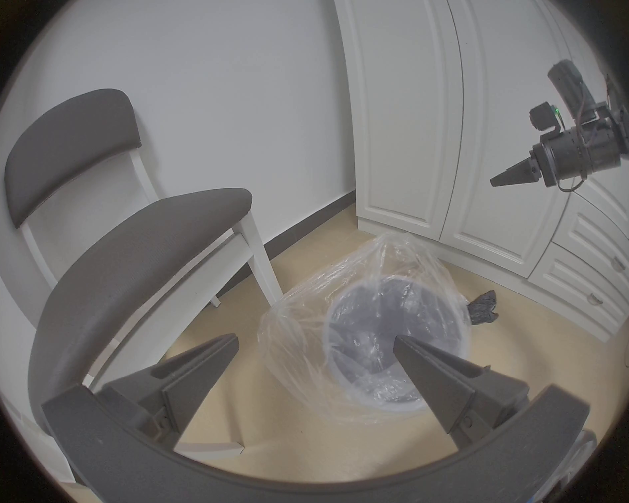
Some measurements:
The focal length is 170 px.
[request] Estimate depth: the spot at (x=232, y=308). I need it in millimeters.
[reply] 592
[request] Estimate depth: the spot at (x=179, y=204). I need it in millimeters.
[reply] 217
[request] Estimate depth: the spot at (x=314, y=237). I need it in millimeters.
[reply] 886
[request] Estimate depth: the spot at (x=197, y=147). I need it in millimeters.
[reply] 407
